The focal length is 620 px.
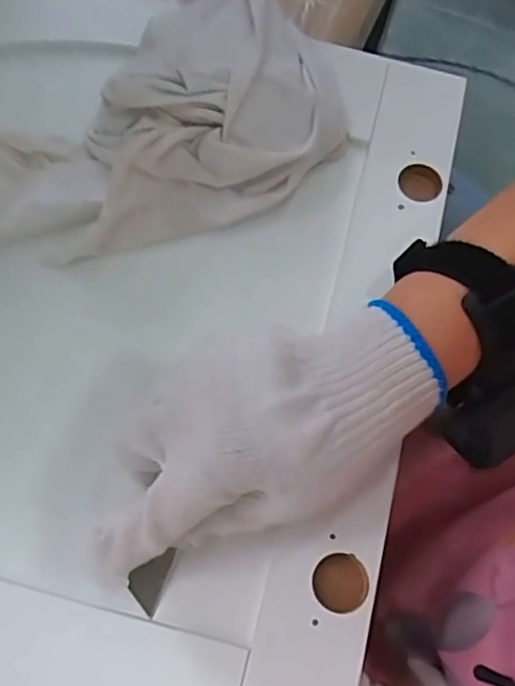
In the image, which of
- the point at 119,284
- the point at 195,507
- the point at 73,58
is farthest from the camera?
the point at 73,58

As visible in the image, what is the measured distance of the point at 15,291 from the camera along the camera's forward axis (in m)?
0.322

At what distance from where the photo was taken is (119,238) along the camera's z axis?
32.7 cm

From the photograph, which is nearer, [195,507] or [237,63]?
[195,507]

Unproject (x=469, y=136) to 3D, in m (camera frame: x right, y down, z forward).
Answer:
(0.465, -0.451, 1.373)

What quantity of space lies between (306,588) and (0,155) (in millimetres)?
277

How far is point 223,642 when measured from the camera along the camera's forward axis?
0.875 ft

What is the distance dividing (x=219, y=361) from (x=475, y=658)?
229 millimetres

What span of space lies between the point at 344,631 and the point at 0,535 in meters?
0.162

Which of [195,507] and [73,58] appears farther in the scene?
[73,58]

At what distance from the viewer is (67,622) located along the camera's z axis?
0.265 meters

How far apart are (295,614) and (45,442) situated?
144 millimetres

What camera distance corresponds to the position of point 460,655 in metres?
0.348

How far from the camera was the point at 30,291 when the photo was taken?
0.323 meters

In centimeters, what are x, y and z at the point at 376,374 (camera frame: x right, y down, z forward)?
(4.7, 1.3, 24.7)

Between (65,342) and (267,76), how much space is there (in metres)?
0.174

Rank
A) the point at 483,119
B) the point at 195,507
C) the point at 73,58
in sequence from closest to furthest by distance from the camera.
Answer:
the point at 195,507 → the point at 73,58 → the point at 483,119

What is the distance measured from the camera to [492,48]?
1.424 m

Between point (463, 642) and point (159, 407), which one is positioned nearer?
point (159, 407)

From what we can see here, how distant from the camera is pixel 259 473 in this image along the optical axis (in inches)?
9.40

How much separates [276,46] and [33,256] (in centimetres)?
16.9

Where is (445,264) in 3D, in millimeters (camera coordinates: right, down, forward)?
(83, -34, 275)

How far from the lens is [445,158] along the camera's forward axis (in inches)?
16.92
